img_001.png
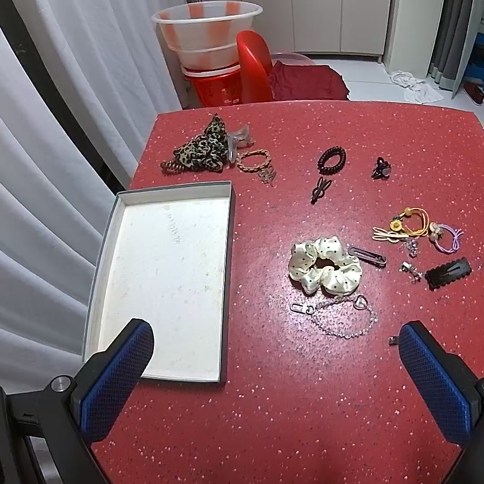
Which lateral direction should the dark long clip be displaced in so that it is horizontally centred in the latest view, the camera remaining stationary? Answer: Left
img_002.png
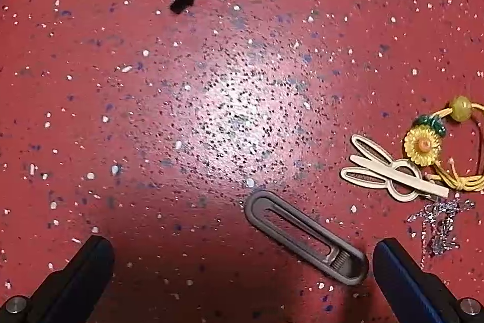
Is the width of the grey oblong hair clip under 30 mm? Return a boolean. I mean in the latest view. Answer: True
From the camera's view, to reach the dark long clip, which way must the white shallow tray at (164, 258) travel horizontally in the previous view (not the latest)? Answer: Right
